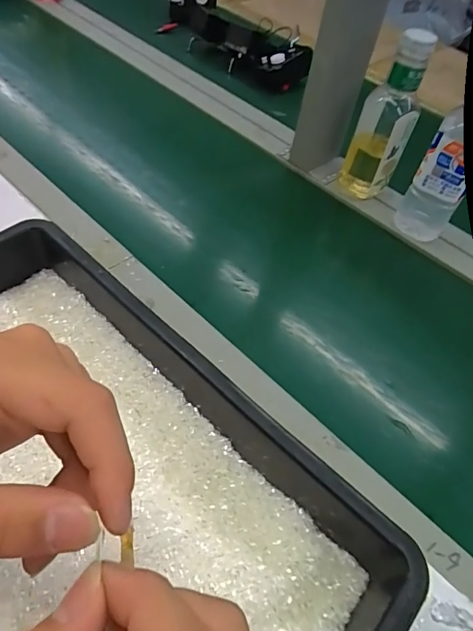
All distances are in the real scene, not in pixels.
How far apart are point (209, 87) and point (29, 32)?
1.998 feet

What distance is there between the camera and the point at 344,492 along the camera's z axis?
276 millimetres

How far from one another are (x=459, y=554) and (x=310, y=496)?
0.462 feet

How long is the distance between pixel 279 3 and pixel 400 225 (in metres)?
0.783

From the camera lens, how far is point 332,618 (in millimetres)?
277

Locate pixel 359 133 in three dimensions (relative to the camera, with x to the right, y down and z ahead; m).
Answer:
(0.171, -0.254, 0.605)

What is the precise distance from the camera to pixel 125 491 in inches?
5.69

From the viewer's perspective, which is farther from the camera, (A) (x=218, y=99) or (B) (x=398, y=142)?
(A) (x=218, y=99)

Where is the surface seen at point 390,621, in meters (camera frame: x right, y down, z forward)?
(0.083, 0.166, 0.235)

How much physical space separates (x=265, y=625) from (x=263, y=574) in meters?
0.028

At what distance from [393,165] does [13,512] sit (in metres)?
0.607

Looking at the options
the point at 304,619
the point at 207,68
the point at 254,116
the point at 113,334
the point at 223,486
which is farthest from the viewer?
the point at 207,68

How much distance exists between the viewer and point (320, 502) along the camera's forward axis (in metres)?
0.314

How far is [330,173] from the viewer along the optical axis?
2.144 ft

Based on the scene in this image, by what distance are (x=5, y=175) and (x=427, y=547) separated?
0.631 meters

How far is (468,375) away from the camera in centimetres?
140.3

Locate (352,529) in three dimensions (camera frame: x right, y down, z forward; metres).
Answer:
(0.082, 0.150, 0.305)

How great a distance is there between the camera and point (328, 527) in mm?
311

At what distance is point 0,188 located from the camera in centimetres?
55.3

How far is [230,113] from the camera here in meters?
0.705

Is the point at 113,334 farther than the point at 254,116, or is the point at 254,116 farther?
the point at 254,116

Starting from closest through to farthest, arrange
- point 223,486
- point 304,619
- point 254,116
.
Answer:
1. point 304,619
2. point 223,486
3. point 254,116

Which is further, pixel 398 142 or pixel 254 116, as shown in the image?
pixel 254 116
